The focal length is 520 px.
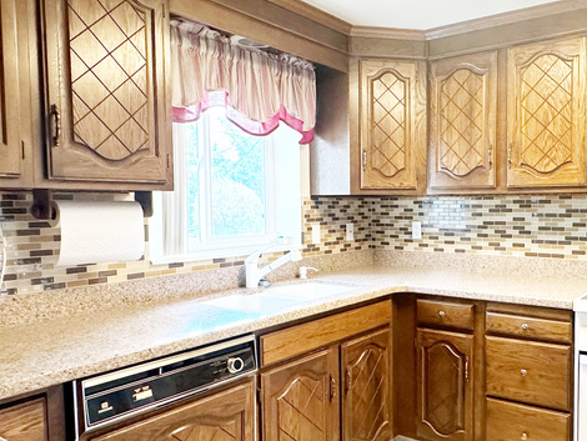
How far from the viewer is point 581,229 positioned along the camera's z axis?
2456 millimetres

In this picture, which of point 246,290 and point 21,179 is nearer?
point 21,179

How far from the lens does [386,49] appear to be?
2.81 m

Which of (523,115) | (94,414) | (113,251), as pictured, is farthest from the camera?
(523,115)

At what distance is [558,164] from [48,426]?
218cm

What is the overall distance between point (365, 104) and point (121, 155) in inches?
53.6

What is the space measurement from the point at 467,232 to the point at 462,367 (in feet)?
2.88

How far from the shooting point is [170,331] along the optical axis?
182 centimetres

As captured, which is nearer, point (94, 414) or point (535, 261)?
point (94, 414)

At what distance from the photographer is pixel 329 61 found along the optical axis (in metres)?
2.72

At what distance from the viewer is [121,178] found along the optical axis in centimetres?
194

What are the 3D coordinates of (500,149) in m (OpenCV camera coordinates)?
(1.07, -0.37, 2.50)

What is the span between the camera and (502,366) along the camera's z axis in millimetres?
2207

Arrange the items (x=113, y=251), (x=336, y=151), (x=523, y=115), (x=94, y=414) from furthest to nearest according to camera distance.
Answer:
1. (x=336, y=151)
2. (x=523, y=115)
3. (x=113, y=251)
4. (x=94, y=414)

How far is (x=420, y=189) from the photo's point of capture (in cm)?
280

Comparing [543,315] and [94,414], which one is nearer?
[94,414]

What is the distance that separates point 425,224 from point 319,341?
49.9 inches

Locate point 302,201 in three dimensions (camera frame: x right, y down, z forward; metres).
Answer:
(0.09, -0.10, 2.98)

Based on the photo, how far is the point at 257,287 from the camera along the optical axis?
2601mm

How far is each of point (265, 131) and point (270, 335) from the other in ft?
3.58

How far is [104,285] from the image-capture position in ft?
7.28

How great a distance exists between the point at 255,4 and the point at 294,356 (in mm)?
1514

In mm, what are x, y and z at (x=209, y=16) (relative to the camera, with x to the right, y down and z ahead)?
(-299, -808, 2218)
